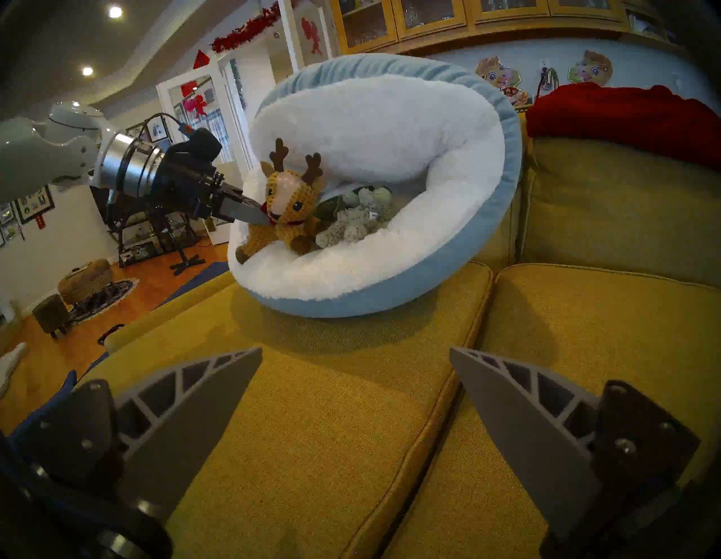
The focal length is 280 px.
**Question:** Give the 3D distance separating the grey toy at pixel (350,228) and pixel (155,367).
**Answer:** 37.8cm

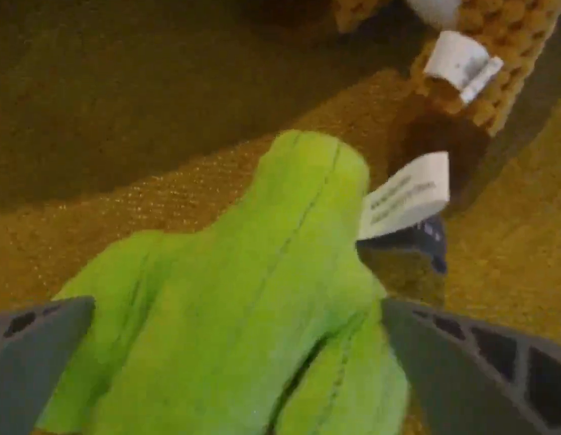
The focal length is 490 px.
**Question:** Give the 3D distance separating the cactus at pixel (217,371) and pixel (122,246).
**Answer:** 4.2cm

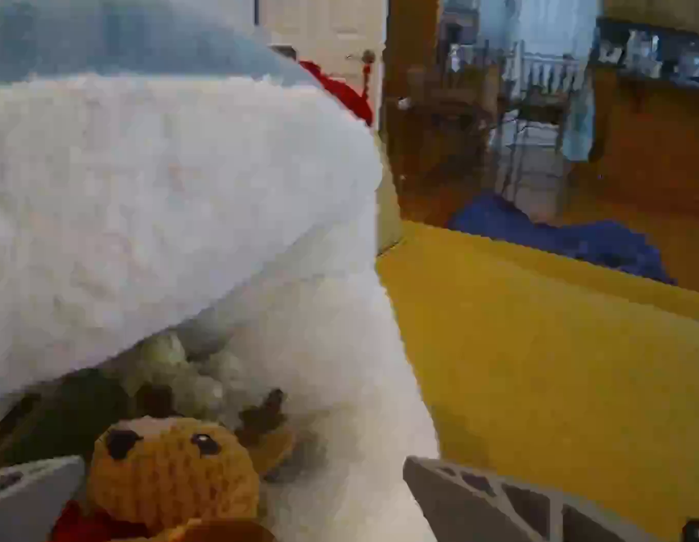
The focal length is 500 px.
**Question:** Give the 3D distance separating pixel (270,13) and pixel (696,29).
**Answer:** 392.2cm

